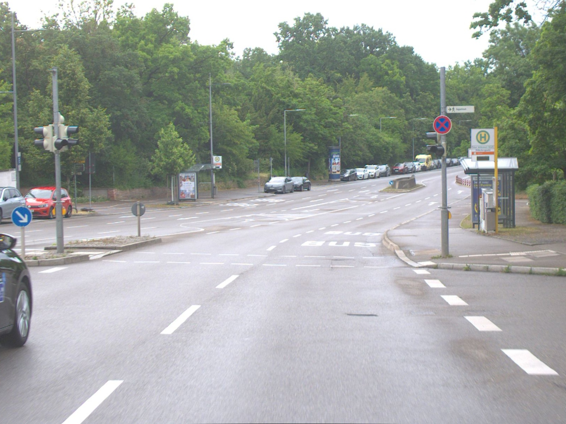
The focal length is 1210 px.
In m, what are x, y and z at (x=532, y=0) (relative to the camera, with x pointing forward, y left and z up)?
(38.83, -8.01, 6.76)

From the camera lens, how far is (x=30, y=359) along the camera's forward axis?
11.1 meters

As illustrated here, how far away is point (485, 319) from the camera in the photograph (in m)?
14.3

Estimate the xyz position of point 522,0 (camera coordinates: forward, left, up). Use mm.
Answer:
(38340, -7596, 6676)

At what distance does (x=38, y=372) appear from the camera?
33.3ft

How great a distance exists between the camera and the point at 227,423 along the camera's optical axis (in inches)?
315

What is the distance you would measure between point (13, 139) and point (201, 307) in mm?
53795

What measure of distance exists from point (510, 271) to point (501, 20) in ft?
60.4

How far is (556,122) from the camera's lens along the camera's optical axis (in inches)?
1675

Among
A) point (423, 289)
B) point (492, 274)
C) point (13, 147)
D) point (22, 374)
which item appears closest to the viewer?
point (22, 374)

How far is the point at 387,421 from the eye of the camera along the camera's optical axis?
8237 mm

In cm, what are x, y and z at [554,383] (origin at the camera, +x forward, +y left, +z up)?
(957, -215, -135)

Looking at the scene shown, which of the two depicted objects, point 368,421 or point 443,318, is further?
point 443,318

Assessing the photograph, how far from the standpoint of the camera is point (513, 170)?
4656 cm

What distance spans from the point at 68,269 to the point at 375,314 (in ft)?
31.9

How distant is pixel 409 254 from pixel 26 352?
60.8 ft

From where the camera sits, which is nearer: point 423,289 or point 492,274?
point 423,289

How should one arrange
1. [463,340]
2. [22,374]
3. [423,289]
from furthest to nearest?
[423,289] → [463,340] → [22,374]

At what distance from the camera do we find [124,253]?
2837 cm

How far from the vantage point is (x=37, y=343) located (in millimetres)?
12037

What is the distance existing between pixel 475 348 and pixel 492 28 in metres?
28.5

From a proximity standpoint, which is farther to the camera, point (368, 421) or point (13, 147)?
point (13, 147)

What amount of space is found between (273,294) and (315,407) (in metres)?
9.23
